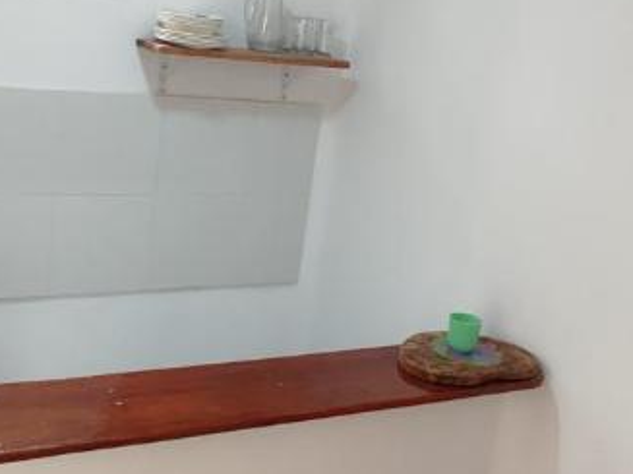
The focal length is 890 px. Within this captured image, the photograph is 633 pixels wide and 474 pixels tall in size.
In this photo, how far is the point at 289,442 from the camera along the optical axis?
199cm

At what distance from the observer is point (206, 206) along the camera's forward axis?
9.63 ft

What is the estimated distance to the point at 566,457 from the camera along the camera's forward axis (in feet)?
7.02

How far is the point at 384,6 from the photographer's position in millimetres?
2801

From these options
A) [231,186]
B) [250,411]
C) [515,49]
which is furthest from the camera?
[231,186]

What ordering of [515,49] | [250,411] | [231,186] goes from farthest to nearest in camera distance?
[231,186], [515,49], [250,411]

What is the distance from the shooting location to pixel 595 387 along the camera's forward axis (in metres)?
2.07

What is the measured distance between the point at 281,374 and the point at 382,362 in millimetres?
290

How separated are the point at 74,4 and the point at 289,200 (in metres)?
0.99

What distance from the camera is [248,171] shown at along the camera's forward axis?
117 inches

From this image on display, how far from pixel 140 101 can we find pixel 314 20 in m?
0.62

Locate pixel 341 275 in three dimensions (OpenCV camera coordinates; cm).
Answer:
(9, 13, 307)

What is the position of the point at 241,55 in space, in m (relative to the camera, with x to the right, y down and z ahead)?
(-0.23, -0.54, 2.61)

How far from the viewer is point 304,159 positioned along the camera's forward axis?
3.08 m

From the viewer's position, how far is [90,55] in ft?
8.57

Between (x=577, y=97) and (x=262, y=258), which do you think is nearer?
(x=577, y=97)

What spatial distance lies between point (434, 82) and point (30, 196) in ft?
4.09

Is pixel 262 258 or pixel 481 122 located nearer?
pixel 481 122

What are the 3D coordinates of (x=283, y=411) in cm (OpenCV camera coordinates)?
(-7, 36, 189)

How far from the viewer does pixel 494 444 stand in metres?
2.30

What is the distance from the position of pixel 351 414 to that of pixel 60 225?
46.3 inches

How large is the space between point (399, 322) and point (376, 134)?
0.60 meters

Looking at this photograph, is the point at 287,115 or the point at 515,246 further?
the point at 287,115
